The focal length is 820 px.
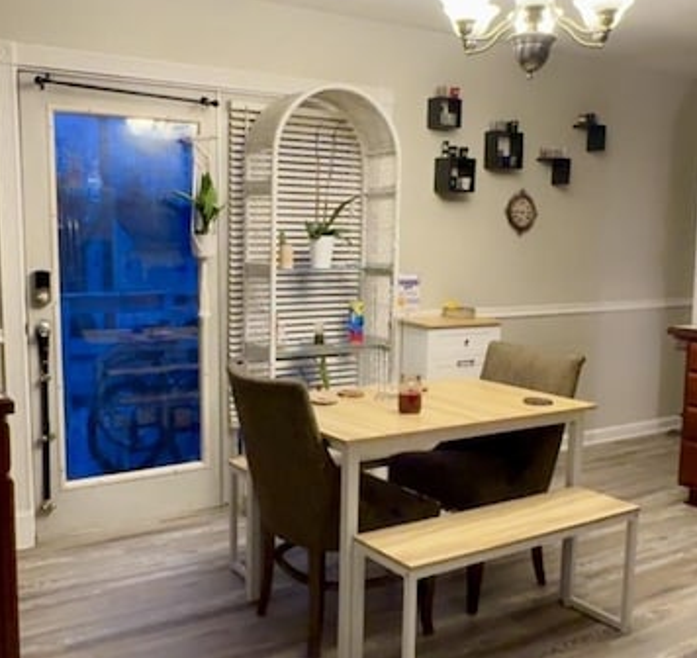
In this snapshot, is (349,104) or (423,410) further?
(349,104)

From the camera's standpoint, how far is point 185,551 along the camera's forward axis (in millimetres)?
3691

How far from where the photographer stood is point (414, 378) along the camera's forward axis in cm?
298

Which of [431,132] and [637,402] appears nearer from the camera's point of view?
[431,132]

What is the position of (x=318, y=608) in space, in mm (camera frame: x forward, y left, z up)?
(2708, 98, -926)

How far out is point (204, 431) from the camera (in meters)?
4.24

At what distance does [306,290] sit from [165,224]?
2.63 feet

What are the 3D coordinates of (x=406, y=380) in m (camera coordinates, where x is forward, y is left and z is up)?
(2.96, -0.21, -0.19)

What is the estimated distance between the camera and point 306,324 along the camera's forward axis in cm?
438

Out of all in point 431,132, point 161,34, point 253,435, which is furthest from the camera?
point 431,132

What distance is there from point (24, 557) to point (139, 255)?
146cm

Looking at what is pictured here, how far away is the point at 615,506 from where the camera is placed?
112 inches

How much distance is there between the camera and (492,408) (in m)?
2.96

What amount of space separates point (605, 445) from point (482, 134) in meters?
2.30

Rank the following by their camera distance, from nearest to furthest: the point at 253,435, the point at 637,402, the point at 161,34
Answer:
the point at 253,435 < the point at 161,34 < the point at 637,402

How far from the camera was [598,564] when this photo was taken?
3502 mm

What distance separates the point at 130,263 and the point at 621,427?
12.0ft

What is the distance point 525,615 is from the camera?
3.05m

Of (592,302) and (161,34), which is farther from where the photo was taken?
(592,302)

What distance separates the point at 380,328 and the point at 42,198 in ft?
5.87

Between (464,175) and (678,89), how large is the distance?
2.10 meters

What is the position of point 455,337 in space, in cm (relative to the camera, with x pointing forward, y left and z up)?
(458, -60, -5)

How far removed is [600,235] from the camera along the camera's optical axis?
18.2ft
